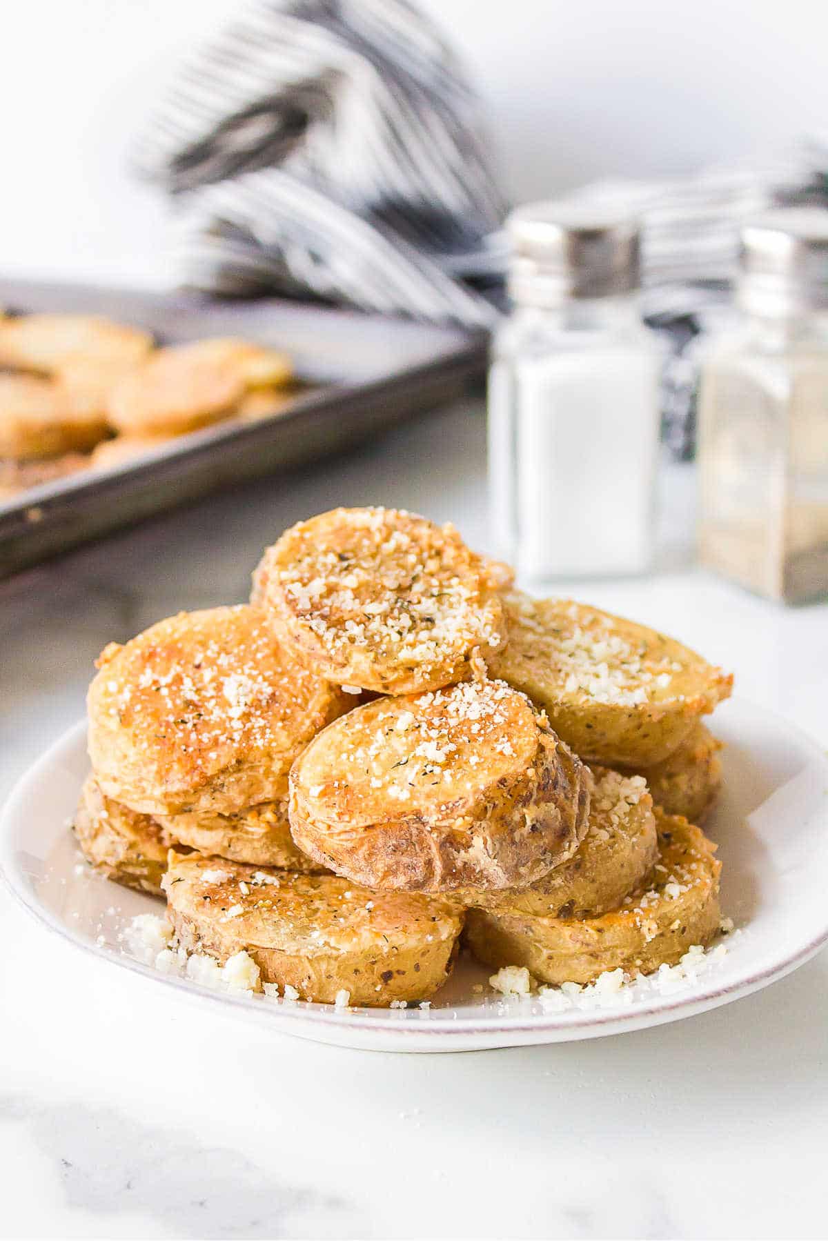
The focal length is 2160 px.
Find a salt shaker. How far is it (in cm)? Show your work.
Location: (574, 400)
Edge pixels: (574, 206), (574, 574)
Apparent size = 574 - 206 = 368 px
True size ≈ 10.3 cm
Distance = focal length × true size / apparent size = 2160 × 10.3 / 368 = 60.5 cm
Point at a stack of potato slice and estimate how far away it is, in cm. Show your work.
Location: (408, 772)
Edge pixels: (91, 737), (711, 802)
Apparent size = √((711 - 91)² + (802 - 737)²) = 623 px
True size ≈ 11.8 cm
Distance = focal length × true size / apparent size = 2160 × 11.8 / 623 = 40.9 cm
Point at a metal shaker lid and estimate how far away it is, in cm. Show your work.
Location: (571, 252)
Edge pixels: (513, 253), (638, 251)
Apparent size = √((638 - 513)² + (253 - 251)²) = 125 px
True size ≈ 3.3 cm
Distance = focal length × true size / apparent size = 2160 × 3.3 / 125 = 57.0 cm
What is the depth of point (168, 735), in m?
0.414
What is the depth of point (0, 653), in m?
0.582
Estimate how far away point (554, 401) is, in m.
0.601
